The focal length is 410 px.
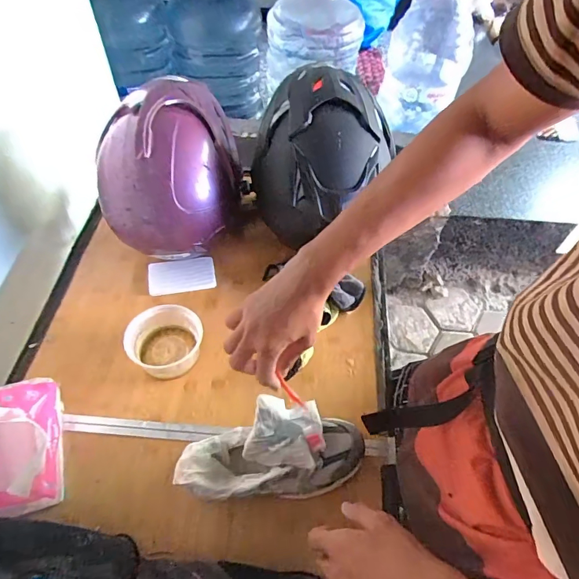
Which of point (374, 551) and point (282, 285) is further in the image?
point (282, 285)

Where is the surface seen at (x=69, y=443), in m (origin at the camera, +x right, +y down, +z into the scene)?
(-0.312, 0.218, 0.587)

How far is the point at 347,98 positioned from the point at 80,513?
71.0cm

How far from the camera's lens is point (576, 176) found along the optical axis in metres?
1.335

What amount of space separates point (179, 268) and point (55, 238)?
1.267 ft

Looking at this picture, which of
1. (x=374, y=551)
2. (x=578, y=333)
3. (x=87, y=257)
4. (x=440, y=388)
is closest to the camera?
(x=578, y=333)

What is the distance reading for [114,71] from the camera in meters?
1.264

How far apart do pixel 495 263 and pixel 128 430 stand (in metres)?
1.486

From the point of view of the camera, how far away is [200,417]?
62.5 centimetres

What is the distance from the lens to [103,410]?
622 mm

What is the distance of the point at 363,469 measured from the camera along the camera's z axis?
1.889 ft

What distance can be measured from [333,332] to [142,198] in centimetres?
37.3

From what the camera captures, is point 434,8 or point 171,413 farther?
point 434,8

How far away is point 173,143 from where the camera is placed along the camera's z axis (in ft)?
2.114

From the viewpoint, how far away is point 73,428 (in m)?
0.604

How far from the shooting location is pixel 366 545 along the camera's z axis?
14.26 inches

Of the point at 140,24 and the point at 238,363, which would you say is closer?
the point at 238,363

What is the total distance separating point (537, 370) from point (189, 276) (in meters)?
0.625

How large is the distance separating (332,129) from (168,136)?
0.836 feet

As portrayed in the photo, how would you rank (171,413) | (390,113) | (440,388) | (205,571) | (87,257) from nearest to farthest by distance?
1. (440,388)
2. (205,571)
3. (171,413)
4. (87,257)
5. (390,113)

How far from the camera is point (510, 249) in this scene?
1550 millimetres

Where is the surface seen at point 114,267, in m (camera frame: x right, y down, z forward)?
(-0.333, -0.041, 0.792)

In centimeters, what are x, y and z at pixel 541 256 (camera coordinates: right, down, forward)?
(96.5, -12.7, 155.3)
